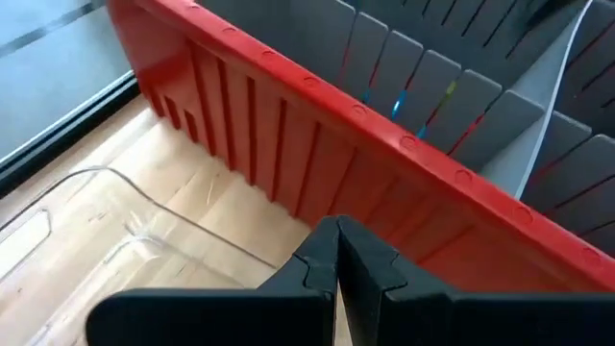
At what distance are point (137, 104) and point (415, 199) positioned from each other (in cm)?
37.5

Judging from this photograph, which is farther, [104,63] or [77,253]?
[104,63]

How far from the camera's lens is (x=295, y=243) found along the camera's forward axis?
0.333 meters

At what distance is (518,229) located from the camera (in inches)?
5.69

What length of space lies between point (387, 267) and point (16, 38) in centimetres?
220.5

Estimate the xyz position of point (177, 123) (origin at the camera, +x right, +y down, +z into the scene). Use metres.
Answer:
(-0.162, -0.064, 0.378)

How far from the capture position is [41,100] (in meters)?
1.369

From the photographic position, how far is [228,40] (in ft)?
0.617

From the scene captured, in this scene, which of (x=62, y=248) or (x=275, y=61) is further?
(x=62, y=248)

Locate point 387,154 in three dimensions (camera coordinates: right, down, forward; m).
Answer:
(0.041, -0.012, 0.166)

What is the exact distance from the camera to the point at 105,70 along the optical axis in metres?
1.514

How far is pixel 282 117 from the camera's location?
0.221 meters

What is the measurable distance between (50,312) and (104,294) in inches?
1.65

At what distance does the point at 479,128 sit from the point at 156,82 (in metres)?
0.317

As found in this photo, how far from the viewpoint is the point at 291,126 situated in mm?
222

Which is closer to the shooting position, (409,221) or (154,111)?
(409,221)

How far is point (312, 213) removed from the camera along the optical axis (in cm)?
31.2
